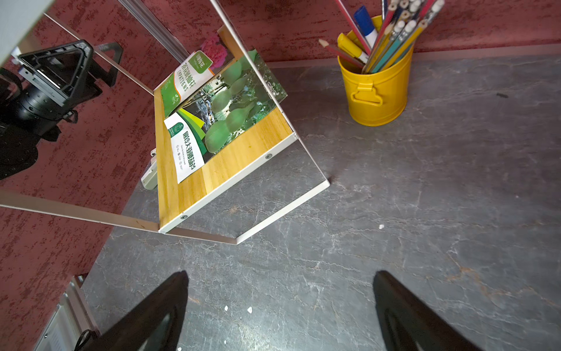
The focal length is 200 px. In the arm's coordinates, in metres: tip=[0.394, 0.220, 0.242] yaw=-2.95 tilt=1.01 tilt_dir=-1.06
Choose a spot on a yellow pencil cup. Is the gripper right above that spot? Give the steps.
Yellow pencil cup: pixel (377, 93)
Going straight down, the gripper lands at: (349, 281)
Error right in the image ≈ 0.080 m
Error up in the image ≈ 0.214 m
Image right, in the arm's axes = (cos(yaw), sin(yaw)) = (cos(-2.95), sin(-2.95)) = (-0.982, -0.190)
Image up, in the arm's axes = (-sin(yaw), cos(yaw)) = (0.190, -0.982)
Move = error right × image right + error up × image up = 0.080 × (-0.982, -0.190) + 0.214 × (0.190, -0.982) = (-0.038, -0.225) m
New position = tip + move = (0.394, 0.220) + (-0.038, -0.225) = (0.356, -0.005) m
Distance to move = √((-0.038)² + (-0.225)²) = 0.228 m
Lined up (within 0.02 m)? 0.228 ≥ 0.02, so no
